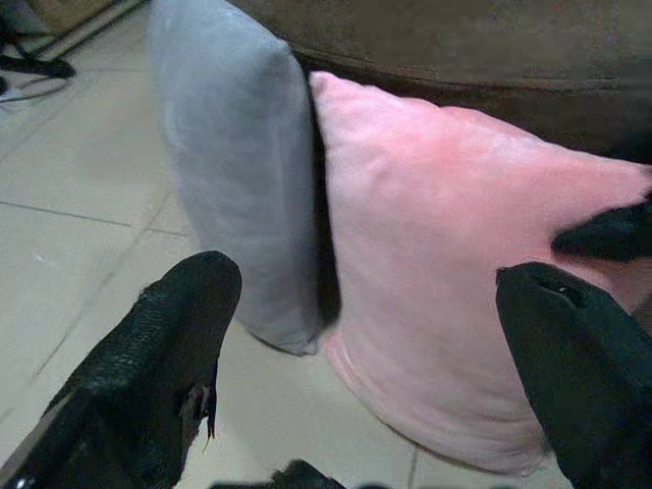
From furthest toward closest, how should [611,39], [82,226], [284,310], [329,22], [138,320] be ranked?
1. [82,226]
2. [284,310]
3. [329,22]
4. [611,39]
5. [138,320]

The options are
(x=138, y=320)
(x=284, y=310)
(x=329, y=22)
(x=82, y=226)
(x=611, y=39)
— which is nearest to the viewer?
(x=138, y=320)

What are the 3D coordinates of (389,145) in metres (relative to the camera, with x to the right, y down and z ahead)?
(0.041, -0.069, 0.294)

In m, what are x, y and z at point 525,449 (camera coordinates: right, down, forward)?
(0.186, 0.200, 0.399)

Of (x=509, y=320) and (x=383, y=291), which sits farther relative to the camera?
(x=383, y=291)

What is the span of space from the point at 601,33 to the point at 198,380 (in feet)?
1.030

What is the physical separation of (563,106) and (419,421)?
33.1 cm

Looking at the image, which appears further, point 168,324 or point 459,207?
point 459,207

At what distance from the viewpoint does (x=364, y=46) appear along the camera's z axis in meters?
0.339

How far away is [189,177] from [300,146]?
12.3cm

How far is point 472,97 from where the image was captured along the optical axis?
12.58 inches

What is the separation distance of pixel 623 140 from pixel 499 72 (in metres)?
0.104

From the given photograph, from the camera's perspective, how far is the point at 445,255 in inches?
11.36

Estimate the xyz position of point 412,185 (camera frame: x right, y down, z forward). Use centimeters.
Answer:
(5.5, -4.0, 28.8)

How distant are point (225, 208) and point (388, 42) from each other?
8.05 inches

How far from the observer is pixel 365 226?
33.7 cm

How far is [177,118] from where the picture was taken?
0.369 metres

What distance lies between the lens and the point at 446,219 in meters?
0.278

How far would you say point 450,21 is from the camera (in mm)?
302

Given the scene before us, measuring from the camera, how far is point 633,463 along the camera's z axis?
2.72 inches

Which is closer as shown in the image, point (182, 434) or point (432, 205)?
point (182, 434)

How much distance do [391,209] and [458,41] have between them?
0.131 metres

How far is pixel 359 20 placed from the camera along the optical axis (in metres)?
0.337
